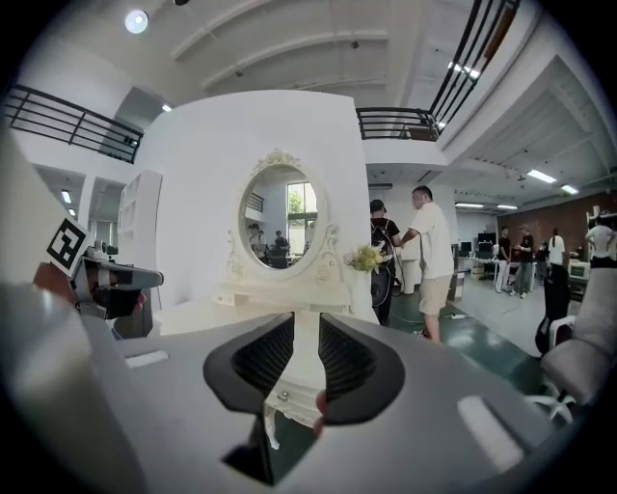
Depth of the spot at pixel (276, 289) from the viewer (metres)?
From the viewpoint of this photo, the spot at pixel (276, 289) is 0.761 metres away.
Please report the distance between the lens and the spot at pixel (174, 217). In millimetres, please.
The spot at pixel (174, 217) appears at a camera distance of 1094 millimetres.
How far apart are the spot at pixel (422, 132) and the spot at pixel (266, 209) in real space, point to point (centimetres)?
From the spot at pixel (422, 132) to the spot at pixel (266, 209) it is 334.1 centimetres.
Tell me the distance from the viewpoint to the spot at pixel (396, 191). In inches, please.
From where the picture was taken, the spot at pixel (396, 191) is about 120.5 inches away.
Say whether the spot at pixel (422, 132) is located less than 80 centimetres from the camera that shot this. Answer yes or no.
no
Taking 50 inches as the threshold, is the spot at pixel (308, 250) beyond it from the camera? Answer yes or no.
no
